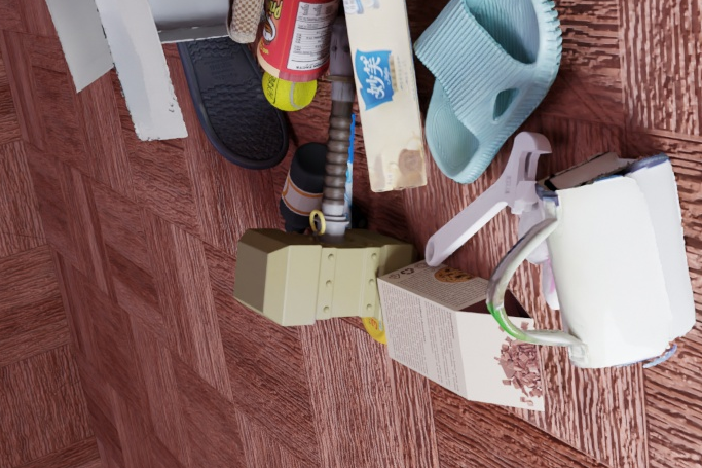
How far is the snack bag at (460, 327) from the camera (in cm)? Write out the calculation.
Endpoints: (379, 277), (544, 409)
Actual size: about 21.4 cm
Apparent size = sqrt((544 - 379)^2 + (409 - 277)^2) = 211 px
Focal length: about 940 px
Depth = focal length * actual size / apparent size = 940 * 21.4 / 211 = 95.3 cm
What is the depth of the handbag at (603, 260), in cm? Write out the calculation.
Endpoints: (598, 155), (598, 368)
Actual size: about 15.7 cm
Apparent size = 368 - 155 = 213 px
Depth = focal length * actual size / apparent size = 940 * 15.7 / 213 = 69.3 cm
